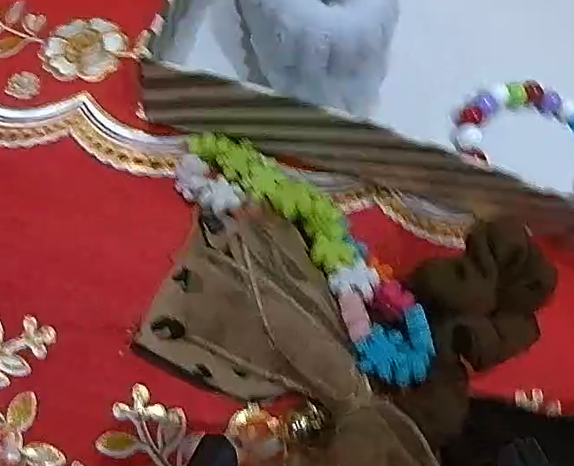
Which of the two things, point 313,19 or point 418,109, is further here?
point 418,109

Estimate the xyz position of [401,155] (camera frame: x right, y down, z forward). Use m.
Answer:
(0.033, -0.023, 0.157)

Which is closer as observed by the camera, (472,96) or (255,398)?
(255,398)

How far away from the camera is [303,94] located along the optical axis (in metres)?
0.164

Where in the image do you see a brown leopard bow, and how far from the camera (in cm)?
(337, 413), 13.5 cm

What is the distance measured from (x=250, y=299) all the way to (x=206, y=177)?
43mm

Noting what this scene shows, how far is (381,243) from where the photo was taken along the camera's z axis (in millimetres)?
177

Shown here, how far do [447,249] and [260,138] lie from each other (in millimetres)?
73

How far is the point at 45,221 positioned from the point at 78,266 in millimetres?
19

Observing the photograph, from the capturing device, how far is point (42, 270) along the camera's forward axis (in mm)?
156

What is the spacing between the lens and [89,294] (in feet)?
0.514

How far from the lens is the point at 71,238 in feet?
0.527

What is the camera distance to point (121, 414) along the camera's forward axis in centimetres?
14.8

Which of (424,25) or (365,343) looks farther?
(424,25)

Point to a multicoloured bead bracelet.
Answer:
[538,138]

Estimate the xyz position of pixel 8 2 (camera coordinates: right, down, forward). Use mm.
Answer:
(-110, -92, 180)

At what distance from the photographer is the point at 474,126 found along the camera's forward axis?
0.191 m

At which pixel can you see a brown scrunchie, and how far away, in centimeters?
[488,290], 14.3 centimeters

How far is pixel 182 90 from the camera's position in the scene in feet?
0.490

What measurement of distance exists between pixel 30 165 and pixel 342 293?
0.109 m
